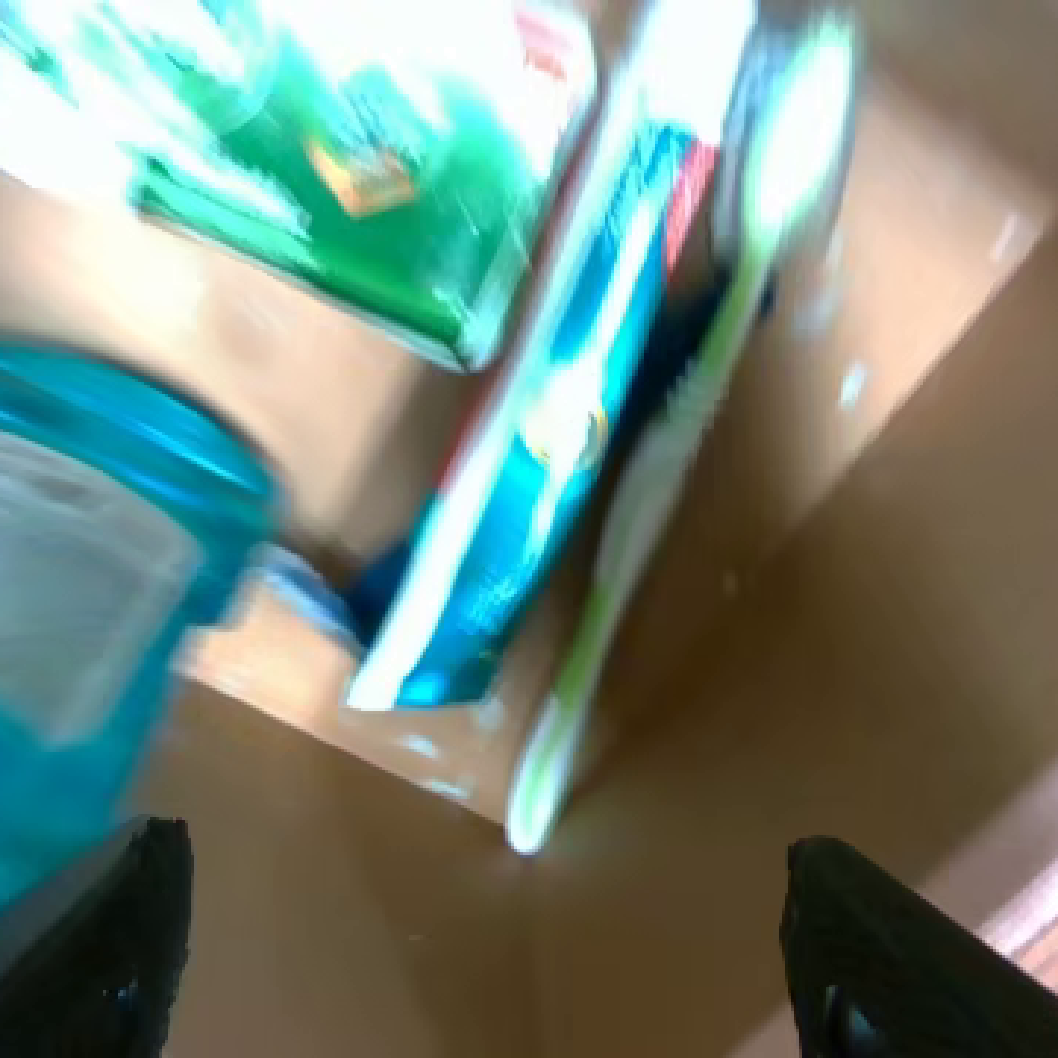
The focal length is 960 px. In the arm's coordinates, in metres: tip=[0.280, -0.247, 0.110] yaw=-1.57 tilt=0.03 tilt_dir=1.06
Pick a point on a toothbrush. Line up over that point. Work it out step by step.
Toothbrush: pixel (794, 101)
Going straight down, the gripper lands at: (494, 451)
Offset right in the image ~ 0.054 m
Offset up in the image ~ 0.069 m
Image right, in the arm's axes = (cos(yaw), sin(yaw)) = (cos(-1.57), sin(-1.57)) = (0.001, -1.000)
Image up, in the arm's axes = (-sin(yaw), cos(yaw)) = (1.000, 0.001)
Move = offset right * image right + offset up * image up = 0.054 * (0.001, -1.000) + 0.069 * (1.000, 0.001) = (0.069, -0.054) m
New position = tip + move = (0.280, -0.247) + (0.069, -0.054) = (0.349, -0.301) m
Length of the move = sqrt(0.069**2 + (-0.054)**2) = 0.088 m
Already lined up (within 0.02 m)? 0.088 >= 0.02, so no
